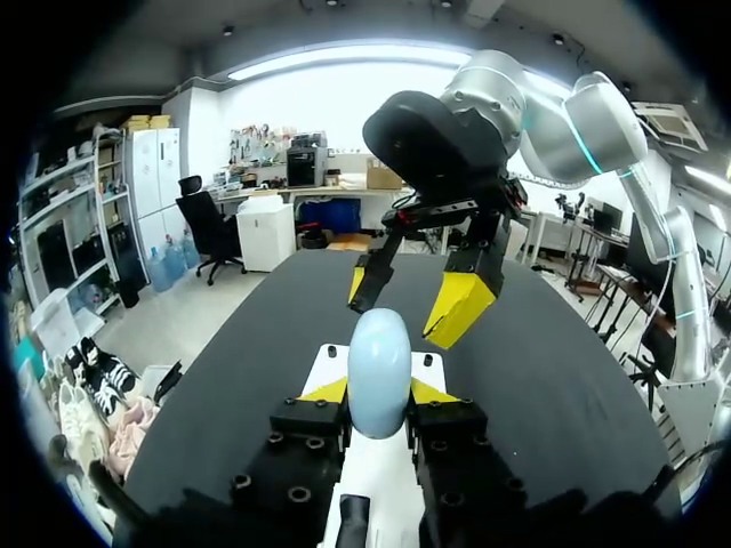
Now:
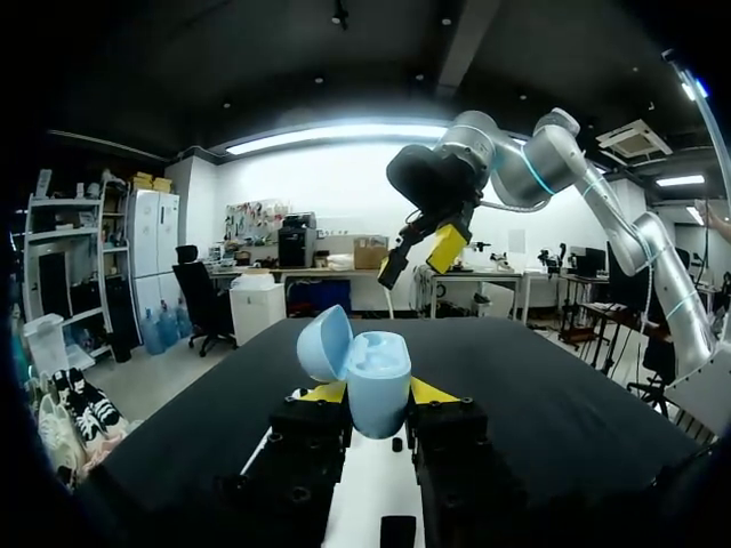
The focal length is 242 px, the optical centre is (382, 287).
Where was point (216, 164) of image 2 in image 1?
[217, 91]
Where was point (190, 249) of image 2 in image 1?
[193, 180]
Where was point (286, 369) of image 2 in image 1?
[307, 316]
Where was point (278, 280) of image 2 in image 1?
[286, 200]
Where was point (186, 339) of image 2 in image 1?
[193, 269]
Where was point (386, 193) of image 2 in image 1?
hidden
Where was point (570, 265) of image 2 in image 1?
[586, 216]
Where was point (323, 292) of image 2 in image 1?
[333, 210]
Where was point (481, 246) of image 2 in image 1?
hidden
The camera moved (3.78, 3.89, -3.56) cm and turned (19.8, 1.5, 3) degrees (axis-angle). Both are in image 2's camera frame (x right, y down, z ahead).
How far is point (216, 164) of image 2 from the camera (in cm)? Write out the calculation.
Match in image 1: (217, 91)
Lens distortion: too large to triangulate
Estimated depth ≈ 290.2 cm
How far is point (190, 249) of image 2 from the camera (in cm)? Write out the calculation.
Match in image 1: (193, 180)
Lens distortion: too large to triangulate
Estimated depth ≈ 163.8 cm
